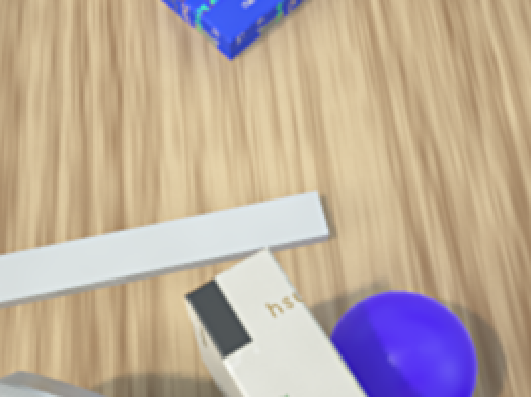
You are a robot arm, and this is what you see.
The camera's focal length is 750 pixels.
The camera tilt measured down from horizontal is 66°.
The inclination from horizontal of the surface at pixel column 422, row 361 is 11°.
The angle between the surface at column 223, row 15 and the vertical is 90°.
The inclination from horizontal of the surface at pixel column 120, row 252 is 0°.
